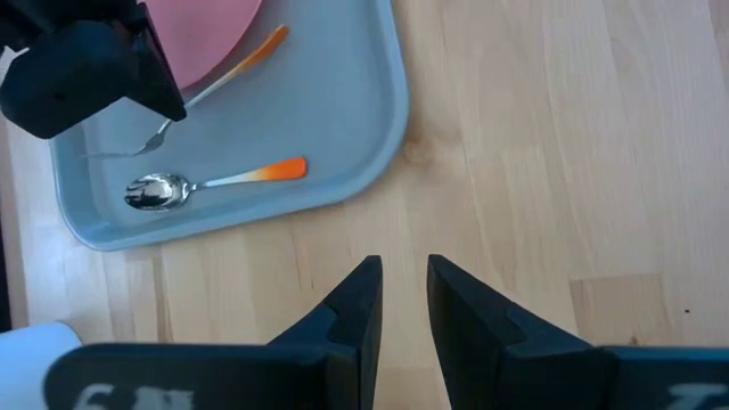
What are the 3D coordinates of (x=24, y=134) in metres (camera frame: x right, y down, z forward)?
(-0.388, -0.083, 0.412)

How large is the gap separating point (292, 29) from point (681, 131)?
0.273m

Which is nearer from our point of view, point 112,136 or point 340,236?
point 340,236

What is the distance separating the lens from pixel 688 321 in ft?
0.681

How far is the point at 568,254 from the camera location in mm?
228

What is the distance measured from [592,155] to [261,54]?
0.253 meters

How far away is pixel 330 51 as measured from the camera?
0.281 metres

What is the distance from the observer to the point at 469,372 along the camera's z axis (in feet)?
0.237

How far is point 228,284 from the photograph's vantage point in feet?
1.034

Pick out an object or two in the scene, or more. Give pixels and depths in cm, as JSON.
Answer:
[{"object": "plate", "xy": [210, 37], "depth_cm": 30.9}]

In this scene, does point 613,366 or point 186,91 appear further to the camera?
point 186,91

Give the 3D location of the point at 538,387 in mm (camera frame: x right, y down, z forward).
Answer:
(23, 24, 49)

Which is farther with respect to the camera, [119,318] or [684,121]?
[119,318]

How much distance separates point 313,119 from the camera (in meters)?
0.286

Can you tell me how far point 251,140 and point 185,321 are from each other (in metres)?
0.175

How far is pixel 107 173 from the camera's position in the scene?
36.6cm

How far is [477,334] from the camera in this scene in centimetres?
6.8

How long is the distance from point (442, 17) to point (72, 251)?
0.425m
